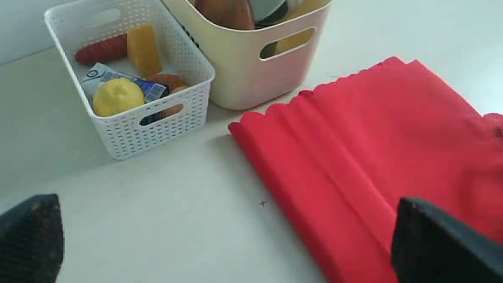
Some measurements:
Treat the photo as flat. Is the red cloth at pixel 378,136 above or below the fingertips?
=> above
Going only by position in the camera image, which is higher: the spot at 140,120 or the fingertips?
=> the spot at 140,120
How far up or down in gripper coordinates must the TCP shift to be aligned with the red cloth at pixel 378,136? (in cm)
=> 14 centimeters down
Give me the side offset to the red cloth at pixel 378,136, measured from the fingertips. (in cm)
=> 18 centimeters to the right
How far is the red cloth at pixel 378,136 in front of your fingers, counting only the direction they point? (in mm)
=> 377 millimeters
